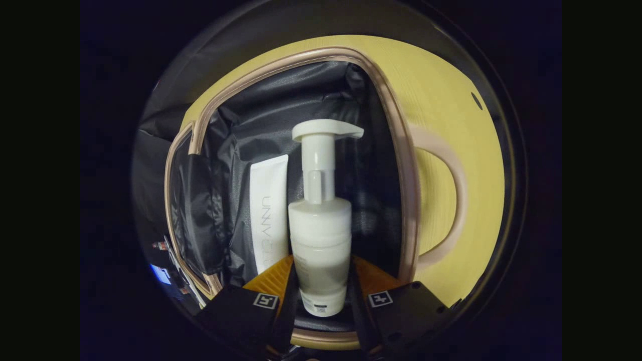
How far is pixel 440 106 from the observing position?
0.15 meters

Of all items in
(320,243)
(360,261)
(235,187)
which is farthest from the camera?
(235,187)

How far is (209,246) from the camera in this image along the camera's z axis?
0.17m

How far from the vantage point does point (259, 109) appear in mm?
186

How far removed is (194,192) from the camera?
16.5 cm

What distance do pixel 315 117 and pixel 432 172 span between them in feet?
0.54

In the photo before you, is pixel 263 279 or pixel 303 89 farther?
pixel 303 89

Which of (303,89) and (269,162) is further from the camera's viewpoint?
(269,162)

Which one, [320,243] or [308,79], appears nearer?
[320,243]

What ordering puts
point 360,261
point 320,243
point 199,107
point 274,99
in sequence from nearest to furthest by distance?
point 320,243
point 360,261
point 274,99
point 199,107

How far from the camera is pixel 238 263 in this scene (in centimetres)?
19.1

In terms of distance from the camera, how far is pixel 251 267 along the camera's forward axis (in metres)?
0.18

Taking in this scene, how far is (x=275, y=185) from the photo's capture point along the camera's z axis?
17.9 centimetres

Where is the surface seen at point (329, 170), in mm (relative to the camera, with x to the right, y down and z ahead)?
(4, -8, 94)

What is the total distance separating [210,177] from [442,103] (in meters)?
0.36

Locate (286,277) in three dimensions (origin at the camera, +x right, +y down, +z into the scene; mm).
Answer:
(-26, 77, 95)

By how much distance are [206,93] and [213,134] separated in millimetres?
275

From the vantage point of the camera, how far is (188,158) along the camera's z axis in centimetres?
16.9

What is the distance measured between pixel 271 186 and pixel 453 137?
249mm

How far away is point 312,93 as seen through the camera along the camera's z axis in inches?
6.35

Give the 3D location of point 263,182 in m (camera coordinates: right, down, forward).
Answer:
(-0.074, -0.001, 0.189)

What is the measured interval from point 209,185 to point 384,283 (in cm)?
24.7

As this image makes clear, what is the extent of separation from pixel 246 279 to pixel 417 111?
369 millimetres
